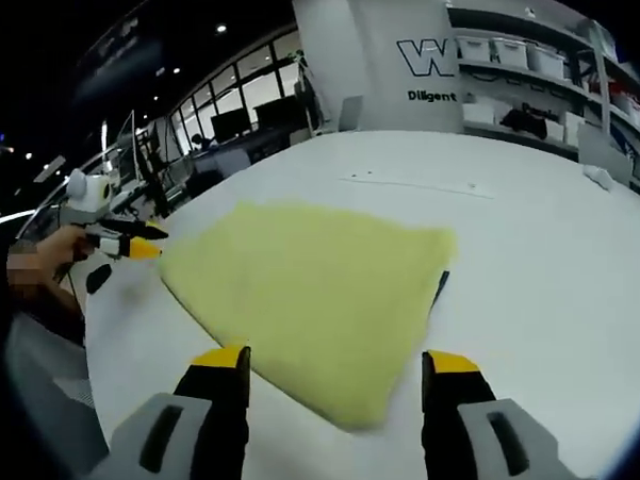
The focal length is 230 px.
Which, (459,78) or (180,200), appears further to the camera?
(180,200)

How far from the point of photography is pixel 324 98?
2160 mm

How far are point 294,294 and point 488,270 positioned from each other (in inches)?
7.53

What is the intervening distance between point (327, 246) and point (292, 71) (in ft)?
12.33

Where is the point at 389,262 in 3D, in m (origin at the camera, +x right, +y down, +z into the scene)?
(0.067, 0.021, 0.209)

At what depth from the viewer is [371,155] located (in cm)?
55.7

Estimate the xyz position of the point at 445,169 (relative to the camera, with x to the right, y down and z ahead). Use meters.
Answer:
(0.257, -0.149, 0.397)

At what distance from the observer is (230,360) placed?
86 millimetres

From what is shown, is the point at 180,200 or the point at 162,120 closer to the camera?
the point at 180,200

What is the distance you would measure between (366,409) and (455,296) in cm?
11.8

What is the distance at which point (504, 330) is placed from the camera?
4.74 inches

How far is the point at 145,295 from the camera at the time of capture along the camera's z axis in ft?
0.85

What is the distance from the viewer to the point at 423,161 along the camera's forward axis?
461 millimetres

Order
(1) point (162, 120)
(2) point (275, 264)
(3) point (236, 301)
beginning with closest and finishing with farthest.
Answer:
1. (3) point (236, 301)
2. (2) point (275, 264)
3. (1) point (162, 120)

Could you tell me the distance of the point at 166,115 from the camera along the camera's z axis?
4646 mm

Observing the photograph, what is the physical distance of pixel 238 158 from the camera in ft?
6.70

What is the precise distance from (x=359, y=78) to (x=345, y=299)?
244.3 cm

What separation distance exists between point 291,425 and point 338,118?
259.6 cm

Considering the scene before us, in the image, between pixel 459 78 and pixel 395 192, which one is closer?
pixel 395 192

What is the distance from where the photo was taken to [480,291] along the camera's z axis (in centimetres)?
15.8

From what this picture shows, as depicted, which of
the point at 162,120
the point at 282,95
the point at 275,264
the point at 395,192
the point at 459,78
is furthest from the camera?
the point at 162,120

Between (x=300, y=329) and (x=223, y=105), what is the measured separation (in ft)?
16.97

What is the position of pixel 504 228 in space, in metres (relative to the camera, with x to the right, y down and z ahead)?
(0.233, -0.018, 0.215)
